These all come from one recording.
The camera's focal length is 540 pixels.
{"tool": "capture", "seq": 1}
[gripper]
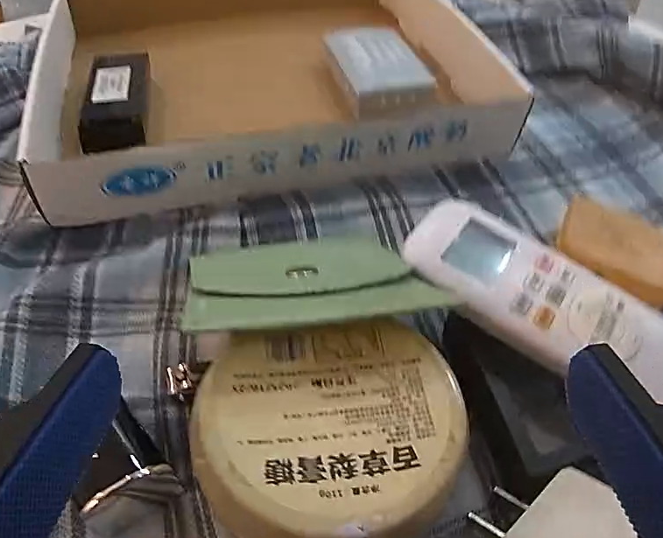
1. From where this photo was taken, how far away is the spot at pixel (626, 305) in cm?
16.6 centimetres
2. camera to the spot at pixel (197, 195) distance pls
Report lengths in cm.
22.1 centimetres
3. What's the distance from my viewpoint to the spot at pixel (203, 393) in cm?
12.8 centimetres
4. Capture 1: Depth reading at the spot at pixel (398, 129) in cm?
22.8 centimetres
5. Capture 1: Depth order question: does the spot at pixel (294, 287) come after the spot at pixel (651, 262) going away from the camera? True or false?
false
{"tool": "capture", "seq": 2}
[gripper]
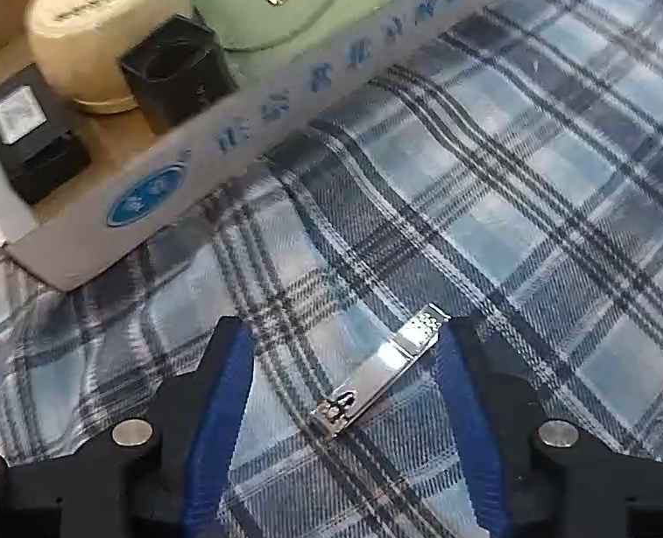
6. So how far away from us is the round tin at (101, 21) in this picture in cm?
17.0 centimetres
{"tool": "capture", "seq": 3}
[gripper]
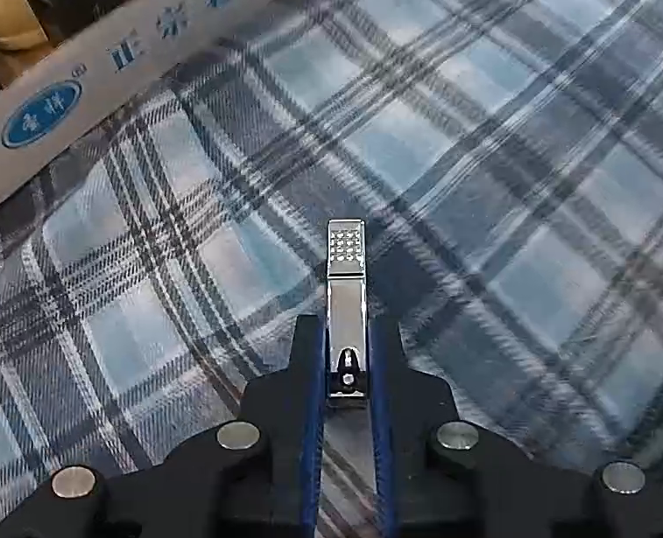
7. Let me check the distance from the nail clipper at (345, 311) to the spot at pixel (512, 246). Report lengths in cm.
5.1 centimetres
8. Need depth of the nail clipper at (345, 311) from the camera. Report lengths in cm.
12.6 centimetres
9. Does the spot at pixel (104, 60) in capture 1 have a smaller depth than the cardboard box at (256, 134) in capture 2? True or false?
false
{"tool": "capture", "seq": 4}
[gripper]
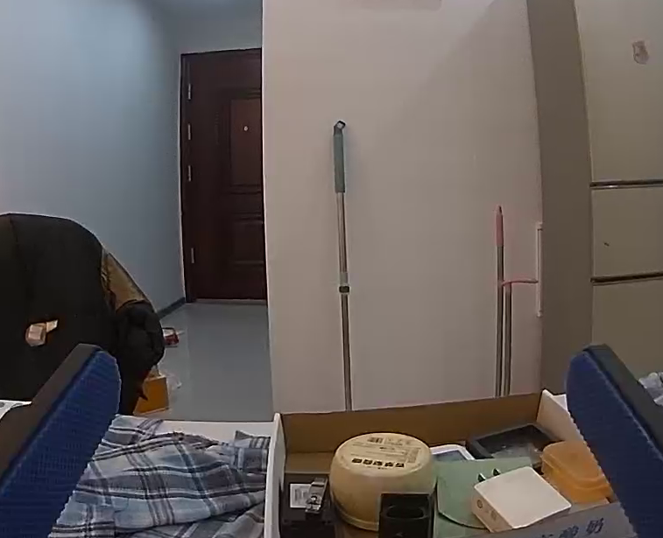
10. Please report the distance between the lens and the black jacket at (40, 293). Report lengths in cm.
135.1 centimetres
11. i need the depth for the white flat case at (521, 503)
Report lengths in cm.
29.0 centimetres
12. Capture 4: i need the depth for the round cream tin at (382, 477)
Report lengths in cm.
32.5 centimetres
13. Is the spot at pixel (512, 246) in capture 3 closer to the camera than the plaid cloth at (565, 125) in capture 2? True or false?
true
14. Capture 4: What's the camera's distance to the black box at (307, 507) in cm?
33.3 centimetres
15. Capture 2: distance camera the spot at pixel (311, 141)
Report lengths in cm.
18.6 centimetres
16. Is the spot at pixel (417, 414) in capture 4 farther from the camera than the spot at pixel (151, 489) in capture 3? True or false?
true
